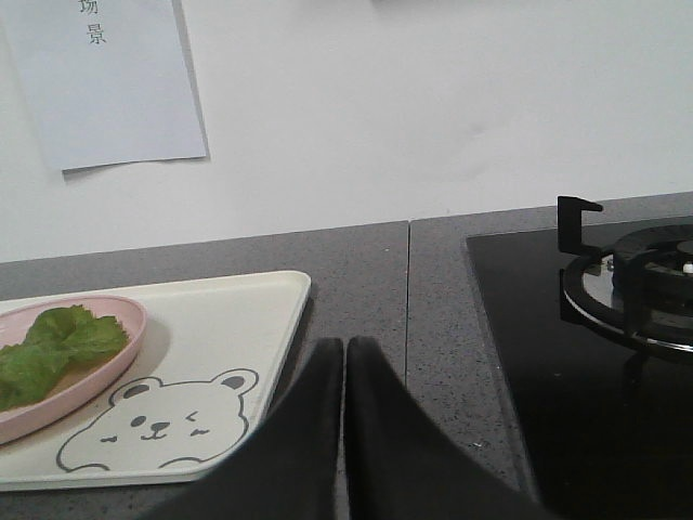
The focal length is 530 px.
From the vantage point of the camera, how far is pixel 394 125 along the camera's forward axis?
64.8 centimetres

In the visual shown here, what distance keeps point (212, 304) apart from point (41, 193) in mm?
377

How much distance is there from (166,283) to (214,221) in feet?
0.47

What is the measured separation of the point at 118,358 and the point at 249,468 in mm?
355

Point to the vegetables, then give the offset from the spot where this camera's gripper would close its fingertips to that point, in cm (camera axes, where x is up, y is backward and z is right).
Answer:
(54, 346), offset (-4.9, -29.1, -21.9)

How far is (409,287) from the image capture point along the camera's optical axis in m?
0.49

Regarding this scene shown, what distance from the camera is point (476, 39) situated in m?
0.61

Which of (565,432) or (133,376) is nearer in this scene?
(565,432)

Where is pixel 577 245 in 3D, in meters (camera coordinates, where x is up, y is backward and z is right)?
(-0.004, -0.460, 0.198)

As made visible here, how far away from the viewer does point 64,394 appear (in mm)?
344

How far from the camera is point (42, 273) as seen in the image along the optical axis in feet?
2.25

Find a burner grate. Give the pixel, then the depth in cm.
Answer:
(627, 282), 36.4 cm

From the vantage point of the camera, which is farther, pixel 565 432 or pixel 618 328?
pixel 618 328

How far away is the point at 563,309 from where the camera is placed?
40.1 cm

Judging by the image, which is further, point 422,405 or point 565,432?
point 422,405

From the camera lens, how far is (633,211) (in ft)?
1.97

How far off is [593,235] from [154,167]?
20.60 inches

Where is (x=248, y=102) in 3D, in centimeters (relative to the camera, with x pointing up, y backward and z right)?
(16.9, -65.7, -11.7)

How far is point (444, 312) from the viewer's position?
1.427 ft
